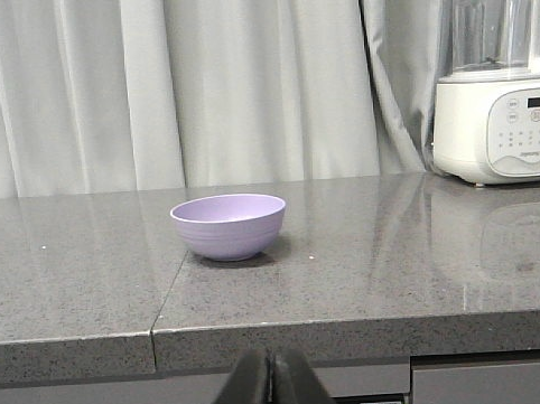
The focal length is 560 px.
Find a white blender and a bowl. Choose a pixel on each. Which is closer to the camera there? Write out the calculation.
White blender: pixel (509, 109), depth ≈ 84.4 cm
Bowl: pixel (230, 226), depth ≈ 59.1 cm
Depths: 59.1 < 84.4
Closer to the camera: bowl
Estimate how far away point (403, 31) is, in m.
1.054
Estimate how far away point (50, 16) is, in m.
1.015
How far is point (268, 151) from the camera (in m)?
1.086
